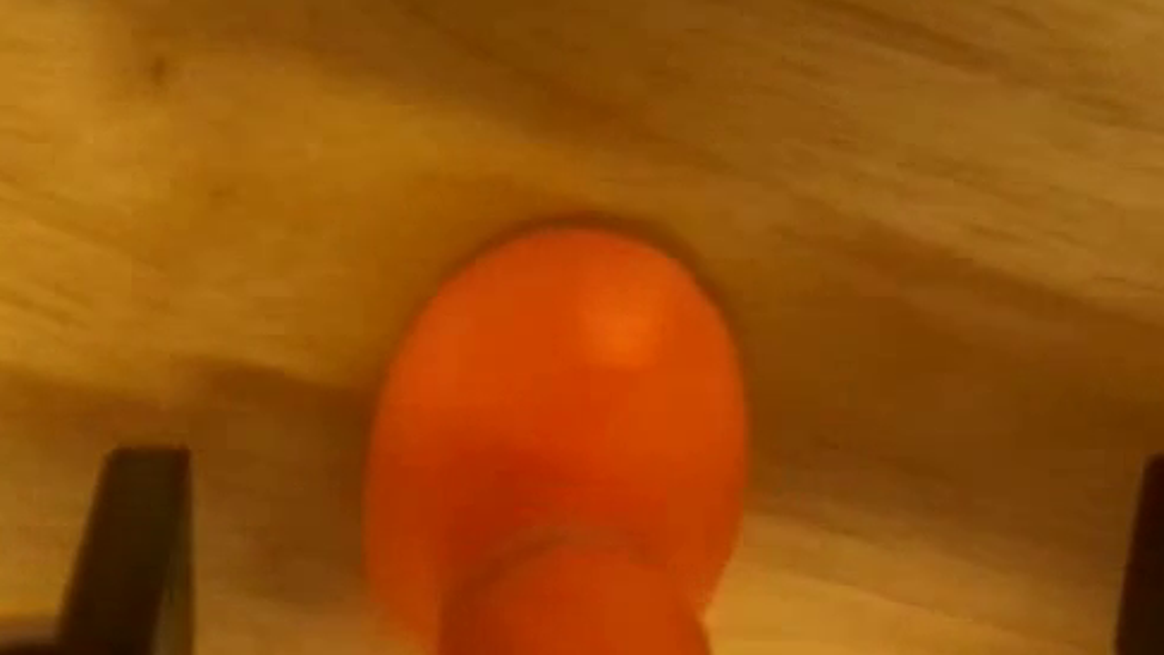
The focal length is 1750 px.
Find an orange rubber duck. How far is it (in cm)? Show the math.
Position in the image: (562, 407)
Opposite edges: (367, 532), (711, 590)
Apparent span = √((711 − 367)² + (590 − 532)²) = 349 px
Physical span ≈ 3.3 cm
Depth = focal length × physical span ÷ apparent span = 1750 × 3.3 ÷ 349 = 16.5 cm
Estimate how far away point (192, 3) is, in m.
0.16
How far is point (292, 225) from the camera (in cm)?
17.0
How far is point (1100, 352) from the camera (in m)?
0.17
